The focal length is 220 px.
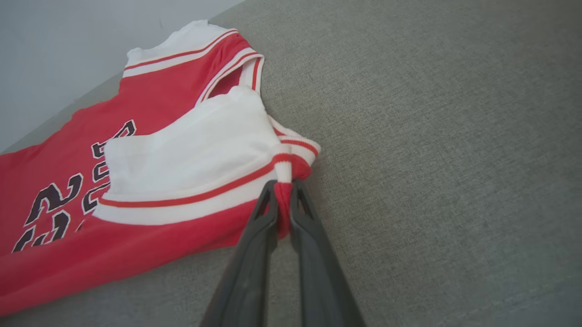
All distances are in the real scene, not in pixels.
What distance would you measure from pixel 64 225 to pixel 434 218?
27.2cm

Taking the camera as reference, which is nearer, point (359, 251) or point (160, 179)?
point (359, 251)

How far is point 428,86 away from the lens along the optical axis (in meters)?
0.144

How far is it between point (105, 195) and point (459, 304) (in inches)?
8.80

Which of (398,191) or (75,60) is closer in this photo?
(398,191)

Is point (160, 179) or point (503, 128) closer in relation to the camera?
point (503, 128)

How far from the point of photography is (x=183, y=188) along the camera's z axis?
0.146 m

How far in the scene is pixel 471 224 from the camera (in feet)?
0.341

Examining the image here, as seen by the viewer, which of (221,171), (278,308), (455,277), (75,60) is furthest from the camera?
(75,60)

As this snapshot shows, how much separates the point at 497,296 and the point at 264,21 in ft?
0.958

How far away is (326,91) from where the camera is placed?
16.6 cm

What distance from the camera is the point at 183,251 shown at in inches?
5.30

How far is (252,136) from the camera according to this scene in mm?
145

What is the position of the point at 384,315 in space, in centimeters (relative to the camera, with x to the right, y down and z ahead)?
(4.5, 7.2, 10.2)

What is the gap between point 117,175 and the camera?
0.168 m

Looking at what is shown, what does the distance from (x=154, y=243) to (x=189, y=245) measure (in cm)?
2.4

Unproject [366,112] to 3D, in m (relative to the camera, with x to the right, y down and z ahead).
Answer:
(0.052, -0.033, 0.148)

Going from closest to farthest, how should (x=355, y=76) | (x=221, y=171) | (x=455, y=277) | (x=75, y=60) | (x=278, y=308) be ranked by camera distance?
(x=455, y=277) → (x=278, y=308) → (x=221, y=171) → (x=355, y=76) → (x=75, y=60)

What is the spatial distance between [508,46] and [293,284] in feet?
0.678

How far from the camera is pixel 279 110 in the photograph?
171 millimetres

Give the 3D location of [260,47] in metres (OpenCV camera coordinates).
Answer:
(-0.029, -0.113, 0.217)

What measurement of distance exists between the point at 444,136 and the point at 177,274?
185mm

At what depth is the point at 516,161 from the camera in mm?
107
